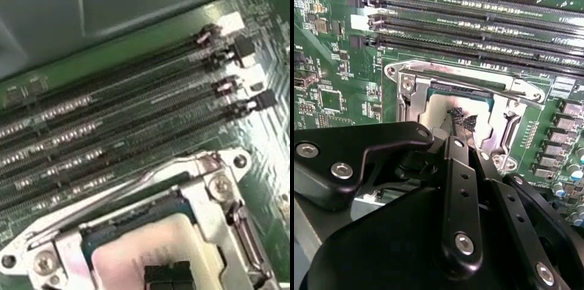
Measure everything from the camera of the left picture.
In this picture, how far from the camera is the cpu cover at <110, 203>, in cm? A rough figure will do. The depth is 17 centimeters.
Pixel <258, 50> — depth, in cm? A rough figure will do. Roughly 18 centimeters.
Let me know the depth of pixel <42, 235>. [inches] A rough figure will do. Looks like 7 inches.
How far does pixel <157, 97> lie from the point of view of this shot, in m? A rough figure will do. 0.18 meters, roughly.
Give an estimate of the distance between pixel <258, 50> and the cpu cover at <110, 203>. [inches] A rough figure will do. Straight line: 3 inches.
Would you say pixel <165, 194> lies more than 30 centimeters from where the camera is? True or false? False
